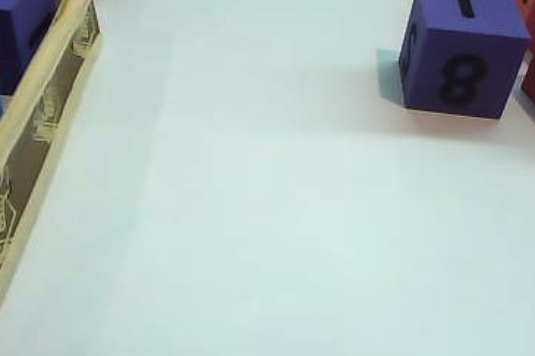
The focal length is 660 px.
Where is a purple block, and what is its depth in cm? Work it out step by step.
Location: (465, 46)
Endpoints: (403, 44), (521, 57)
Apparent size = √((521 - 403)² + (57 - 44)²) = 119 px
Physical size ≈ 6.0 cm
Depth = focal length × physical size / apparent size = 660 × 6.0 / 119 = 33.3 cm
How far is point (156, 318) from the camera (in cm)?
24.4
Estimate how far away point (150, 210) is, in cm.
28.7
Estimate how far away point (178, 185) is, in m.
0.299
